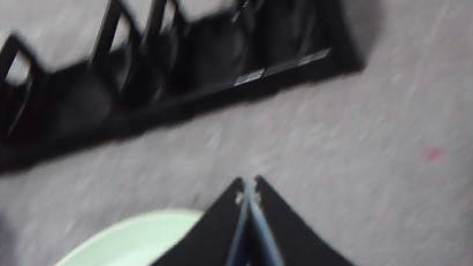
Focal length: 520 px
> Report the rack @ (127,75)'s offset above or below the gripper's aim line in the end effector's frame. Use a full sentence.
In the gripper's own frame, the vertical correction needed to align with the rack @ (127,75) is 7.7 cm down.
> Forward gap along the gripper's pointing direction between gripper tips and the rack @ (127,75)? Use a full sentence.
Projected onto the approach axis, the distance from the fingertips to the rack @ (127,75) comes to 30.7 cm.
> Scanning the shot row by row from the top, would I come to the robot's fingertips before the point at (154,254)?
Yes.
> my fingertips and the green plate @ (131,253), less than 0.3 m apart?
Yes
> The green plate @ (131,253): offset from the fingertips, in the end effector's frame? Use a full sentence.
In the end effector's own frame, reaching the green plate @ (131,253) takes a move of 7.6 cm to the left, 14.8 cm down and 16.1 cm forward.
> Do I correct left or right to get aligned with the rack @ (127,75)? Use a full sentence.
The rack @ (127,75) lies to the gripper's left.
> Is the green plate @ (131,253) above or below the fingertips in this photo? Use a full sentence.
In the photo, the green plate @ (131,253) is below the fingertips.
